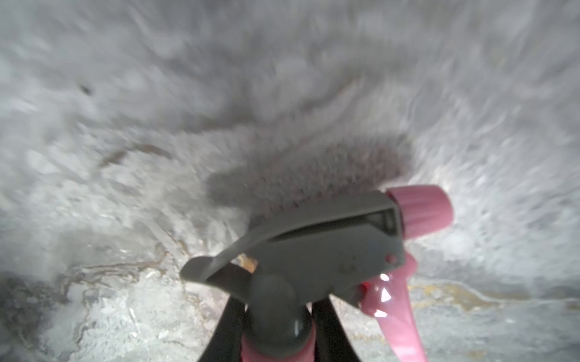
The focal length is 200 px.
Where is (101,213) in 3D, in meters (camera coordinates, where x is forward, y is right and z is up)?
(0.108, -0.095, -0.018)

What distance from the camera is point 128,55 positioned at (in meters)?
0.075

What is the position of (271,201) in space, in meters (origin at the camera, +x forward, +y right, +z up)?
(0.090, -0.004, -0.010)

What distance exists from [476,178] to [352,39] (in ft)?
0.213

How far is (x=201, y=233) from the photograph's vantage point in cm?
10.3

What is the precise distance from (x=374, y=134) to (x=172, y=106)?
0.255ft

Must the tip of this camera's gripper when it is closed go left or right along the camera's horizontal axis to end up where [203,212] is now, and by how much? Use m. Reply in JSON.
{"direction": "left", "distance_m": 0.038}

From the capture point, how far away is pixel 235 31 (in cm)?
6.7

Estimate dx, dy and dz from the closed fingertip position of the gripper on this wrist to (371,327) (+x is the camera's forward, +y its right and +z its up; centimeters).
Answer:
(1.7, 5.0, -2.7)

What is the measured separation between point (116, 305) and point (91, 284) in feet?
0.068

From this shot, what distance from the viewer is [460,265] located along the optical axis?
0.089 meters

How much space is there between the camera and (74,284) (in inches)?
5.39

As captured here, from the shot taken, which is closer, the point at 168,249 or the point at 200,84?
the point at 200,84

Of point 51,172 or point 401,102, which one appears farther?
point 51,172

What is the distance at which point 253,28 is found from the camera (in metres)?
0.066

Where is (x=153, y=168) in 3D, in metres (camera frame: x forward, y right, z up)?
(0.092, -0.058, 0.004)

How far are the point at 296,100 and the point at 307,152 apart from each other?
19 millimetres

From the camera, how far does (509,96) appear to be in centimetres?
6.4

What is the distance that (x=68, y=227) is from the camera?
0.379 ft

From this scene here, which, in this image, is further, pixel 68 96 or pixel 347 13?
pixel 68 96

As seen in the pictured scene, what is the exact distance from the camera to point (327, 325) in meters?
0.066

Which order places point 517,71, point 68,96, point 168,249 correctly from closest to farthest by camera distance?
1. point 517,71
2. point 68,96
3. point 168,249

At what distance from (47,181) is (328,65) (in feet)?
0.478

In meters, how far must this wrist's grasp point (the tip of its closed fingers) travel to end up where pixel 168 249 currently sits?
0.066

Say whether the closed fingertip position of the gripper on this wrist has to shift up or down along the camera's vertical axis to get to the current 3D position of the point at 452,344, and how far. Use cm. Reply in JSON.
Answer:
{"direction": "down", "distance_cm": 3.3}

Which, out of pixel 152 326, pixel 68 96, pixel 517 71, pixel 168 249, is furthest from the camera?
pixel 152 326

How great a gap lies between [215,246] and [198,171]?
1.54 inches
